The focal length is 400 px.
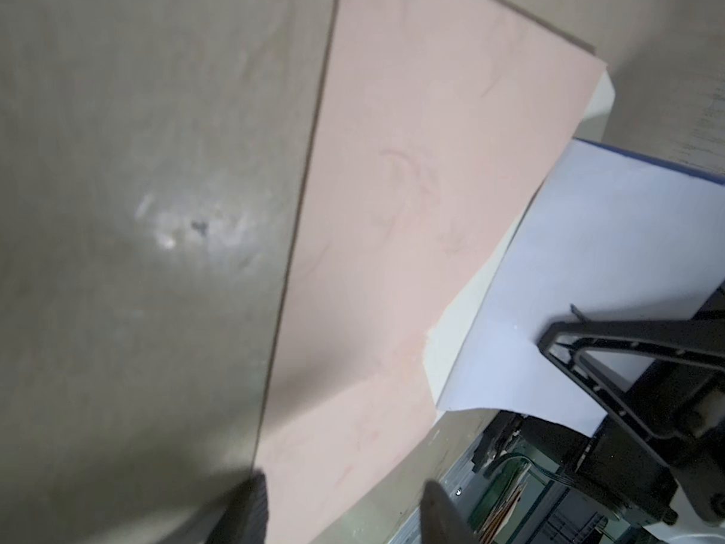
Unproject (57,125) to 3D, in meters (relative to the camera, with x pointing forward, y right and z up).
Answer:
(0.035, -0.028, 0.012)

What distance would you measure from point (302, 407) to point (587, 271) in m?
0.130

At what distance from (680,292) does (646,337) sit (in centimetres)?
2.2

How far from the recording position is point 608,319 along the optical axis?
17.8 centimetres

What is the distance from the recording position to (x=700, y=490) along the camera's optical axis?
17.7 centimetres

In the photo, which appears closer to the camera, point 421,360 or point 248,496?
point 248,496

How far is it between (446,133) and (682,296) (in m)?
0.147

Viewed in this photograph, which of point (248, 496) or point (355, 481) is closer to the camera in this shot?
point (248, 496)

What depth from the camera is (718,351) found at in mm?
161

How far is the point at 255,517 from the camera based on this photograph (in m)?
0.079

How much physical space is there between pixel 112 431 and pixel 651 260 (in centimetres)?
18.4

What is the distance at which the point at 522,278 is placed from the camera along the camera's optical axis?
16.7 cm

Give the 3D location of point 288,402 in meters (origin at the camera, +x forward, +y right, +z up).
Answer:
(0.088, -0.017, -0.027)

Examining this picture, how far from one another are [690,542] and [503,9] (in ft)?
1.522

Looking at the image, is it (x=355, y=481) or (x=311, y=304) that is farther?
(x=355, y=481)

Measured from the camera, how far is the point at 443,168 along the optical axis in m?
0.088

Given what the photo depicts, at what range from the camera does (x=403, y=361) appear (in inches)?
5.06

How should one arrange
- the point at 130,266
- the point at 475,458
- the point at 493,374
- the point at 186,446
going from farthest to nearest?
the point at 475,458 > the point at 493,374 > the point at 186,446 > the point at 130,266

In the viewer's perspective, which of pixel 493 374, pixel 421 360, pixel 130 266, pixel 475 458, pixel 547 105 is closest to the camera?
pixel 130 266

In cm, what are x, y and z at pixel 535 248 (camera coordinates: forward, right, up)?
(16.1, 6.6, 0.9)

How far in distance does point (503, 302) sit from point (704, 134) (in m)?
0.574

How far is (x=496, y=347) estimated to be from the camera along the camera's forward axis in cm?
18.5

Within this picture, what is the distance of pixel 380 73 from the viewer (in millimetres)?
61
